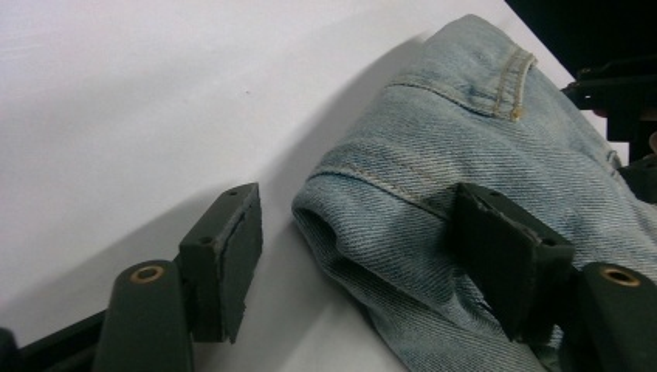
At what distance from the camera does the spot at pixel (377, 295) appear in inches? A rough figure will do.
About 4 inches.

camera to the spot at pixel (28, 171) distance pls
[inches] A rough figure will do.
About 3 inches.

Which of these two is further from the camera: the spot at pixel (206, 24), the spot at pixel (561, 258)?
The spot at pixel (206, 24).

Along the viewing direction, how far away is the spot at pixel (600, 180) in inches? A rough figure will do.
About 4 inches.

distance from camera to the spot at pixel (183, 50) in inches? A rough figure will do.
About 5 inches.

